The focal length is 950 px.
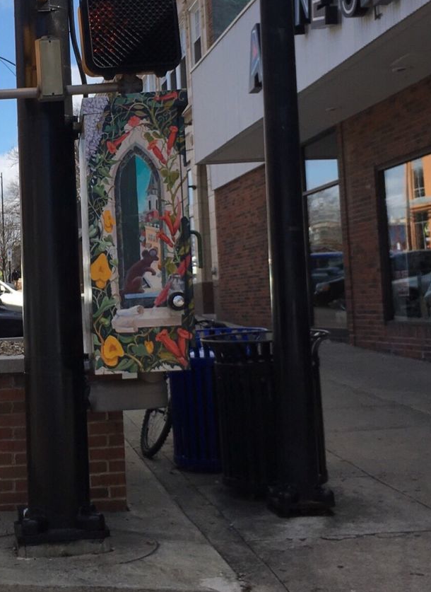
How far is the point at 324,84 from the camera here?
12.4 metres

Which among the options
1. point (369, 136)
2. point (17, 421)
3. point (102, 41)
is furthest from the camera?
point (369, 136)

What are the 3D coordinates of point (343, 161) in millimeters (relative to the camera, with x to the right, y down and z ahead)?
(2027, -2136, 15151)

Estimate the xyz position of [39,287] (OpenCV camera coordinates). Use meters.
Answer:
(-1.03, -0.05, 5.53)

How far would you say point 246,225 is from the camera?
2068cm

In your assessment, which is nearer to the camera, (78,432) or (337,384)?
(78,432)

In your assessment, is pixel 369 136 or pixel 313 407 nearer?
pixel 313 407

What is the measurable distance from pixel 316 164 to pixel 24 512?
12.2 m

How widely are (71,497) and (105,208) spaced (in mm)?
1708

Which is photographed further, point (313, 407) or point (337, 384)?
point (337, 384)

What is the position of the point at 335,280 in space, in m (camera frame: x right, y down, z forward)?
(2.04, -0.26, 16.15)

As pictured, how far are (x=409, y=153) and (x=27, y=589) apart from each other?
9.52 m

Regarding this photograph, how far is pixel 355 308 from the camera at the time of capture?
1496cm

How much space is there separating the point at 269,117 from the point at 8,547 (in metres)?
3.30

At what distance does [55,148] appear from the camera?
554cm

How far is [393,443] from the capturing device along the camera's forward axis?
328 inches

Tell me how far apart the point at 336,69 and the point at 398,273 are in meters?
3.44

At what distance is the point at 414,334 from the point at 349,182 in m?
3.15

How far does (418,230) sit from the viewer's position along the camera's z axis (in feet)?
42.7

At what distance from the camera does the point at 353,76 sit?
39.8 feet

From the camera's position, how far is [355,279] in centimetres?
1494

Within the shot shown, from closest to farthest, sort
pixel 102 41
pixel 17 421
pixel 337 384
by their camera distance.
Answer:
pixel 102 41 → pixel 17 421 → pixel 337 384

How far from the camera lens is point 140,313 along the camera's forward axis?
18.4ft
